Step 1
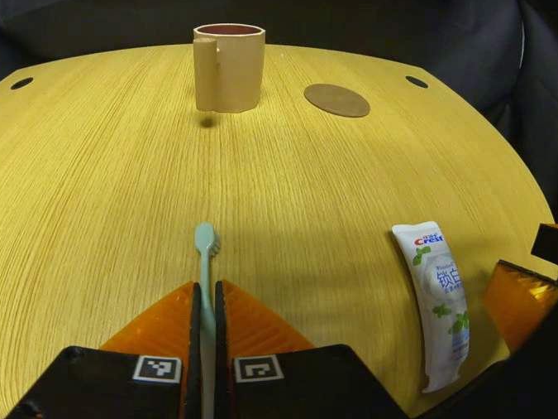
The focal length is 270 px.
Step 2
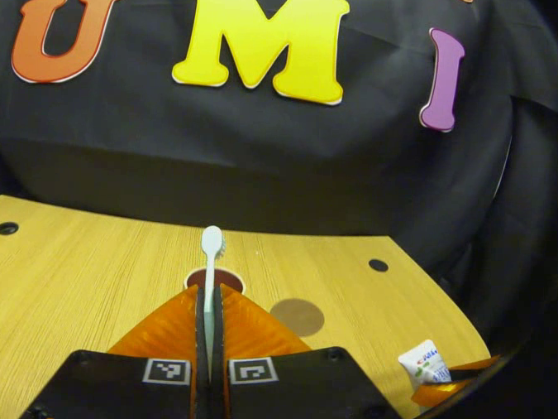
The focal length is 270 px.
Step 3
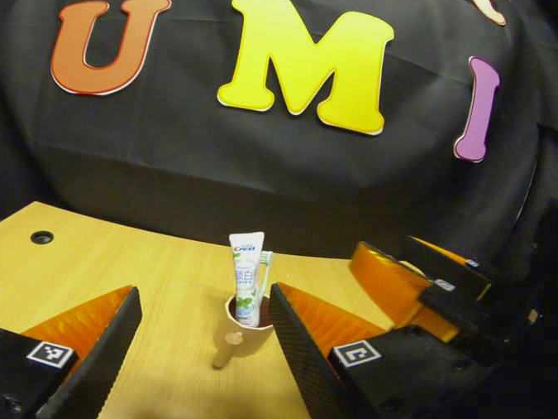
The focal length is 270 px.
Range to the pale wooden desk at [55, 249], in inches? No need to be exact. approx. 14 inches
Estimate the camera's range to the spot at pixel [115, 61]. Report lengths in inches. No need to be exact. approx. 15 inches
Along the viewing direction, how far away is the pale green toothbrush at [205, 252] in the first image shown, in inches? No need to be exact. approx. 6 inches
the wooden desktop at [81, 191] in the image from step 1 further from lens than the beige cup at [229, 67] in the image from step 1 no
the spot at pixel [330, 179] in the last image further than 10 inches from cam yes
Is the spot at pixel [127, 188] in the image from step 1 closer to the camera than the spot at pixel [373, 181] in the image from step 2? yes
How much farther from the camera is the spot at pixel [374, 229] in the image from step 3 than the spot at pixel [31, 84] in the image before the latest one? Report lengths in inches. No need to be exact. 12 inches
